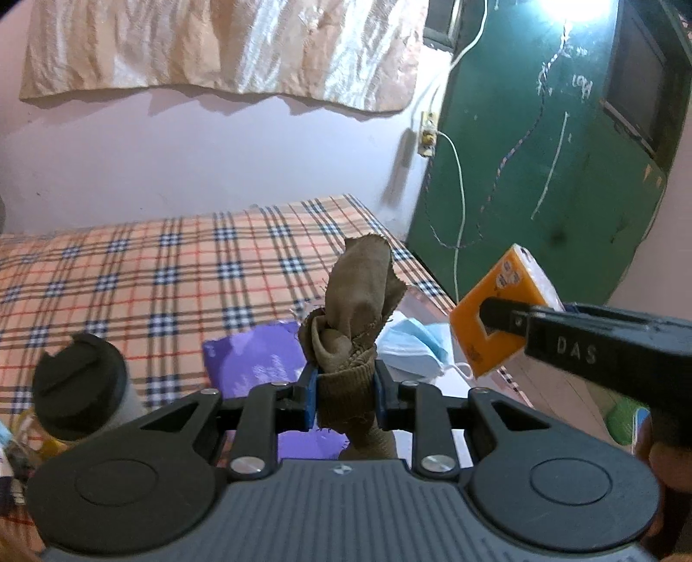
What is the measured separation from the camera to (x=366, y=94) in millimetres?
884

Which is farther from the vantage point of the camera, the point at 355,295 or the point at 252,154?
the point at 252,154

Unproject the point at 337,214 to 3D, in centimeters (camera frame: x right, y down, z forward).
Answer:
(-1.4, -16.6, 64.8)

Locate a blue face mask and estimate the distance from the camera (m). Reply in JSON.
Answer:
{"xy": [414, 346], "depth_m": 0.347}

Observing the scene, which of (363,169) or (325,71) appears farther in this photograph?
(363,169)

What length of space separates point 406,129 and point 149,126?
848mm

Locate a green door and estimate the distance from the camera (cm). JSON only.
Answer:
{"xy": [540, 152], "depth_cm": 65.5}

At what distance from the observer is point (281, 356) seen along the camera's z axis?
26.5cm

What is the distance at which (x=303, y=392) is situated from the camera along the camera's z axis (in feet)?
0.35

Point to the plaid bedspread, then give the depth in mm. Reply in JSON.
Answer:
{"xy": [151, 267], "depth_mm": 422}

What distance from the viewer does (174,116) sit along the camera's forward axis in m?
0.74

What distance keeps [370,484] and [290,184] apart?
107.0cm

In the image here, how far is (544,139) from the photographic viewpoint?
634 millimetres

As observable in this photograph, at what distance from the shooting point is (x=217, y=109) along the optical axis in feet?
2.56

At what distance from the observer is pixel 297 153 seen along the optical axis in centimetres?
96.2

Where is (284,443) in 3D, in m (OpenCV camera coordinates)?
(-0.042, 0.103, 0.207)

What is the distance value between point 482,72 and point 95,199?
1291mm

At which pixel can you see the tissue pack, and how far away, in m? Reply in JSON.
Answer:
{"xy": [493, 287], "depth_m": 0.181}

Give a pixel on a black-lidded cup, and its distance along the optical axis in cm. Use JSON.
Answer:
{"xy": [82, 384], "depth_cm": 15.2}

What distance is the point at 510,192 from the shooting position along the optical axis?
780 mm

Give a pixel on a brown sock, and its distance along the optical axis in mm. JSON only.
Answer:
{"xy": [352, 329], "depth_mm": 157}

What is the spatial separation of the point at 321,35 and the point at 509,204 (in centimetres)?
73.7

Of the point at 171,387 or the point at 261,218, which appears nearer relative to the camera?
the point at 171,387
